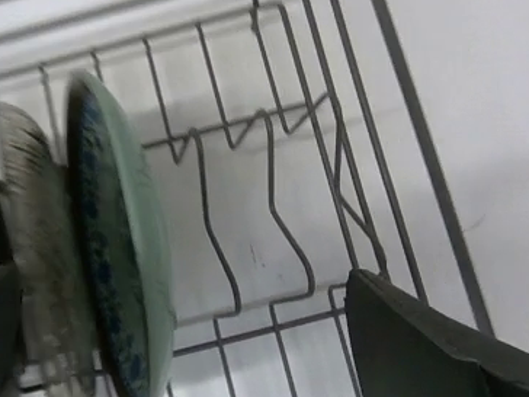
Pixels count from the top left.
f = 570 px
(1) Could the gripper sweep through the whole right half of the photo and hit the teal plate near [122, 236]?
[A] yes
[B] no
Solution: [B]
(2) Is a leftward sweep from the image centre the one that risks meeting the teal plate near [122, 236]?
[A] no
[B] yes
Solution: [B]
